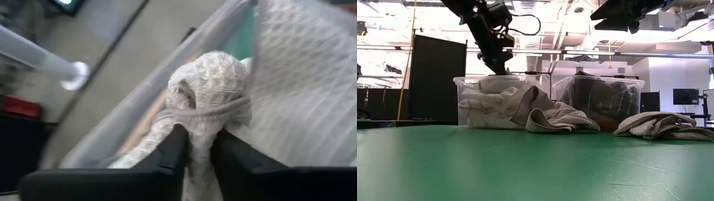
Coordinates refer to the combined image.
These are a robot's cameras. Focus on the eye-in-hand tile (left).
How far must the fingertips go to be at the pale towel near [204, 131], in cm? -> 2.1 cm
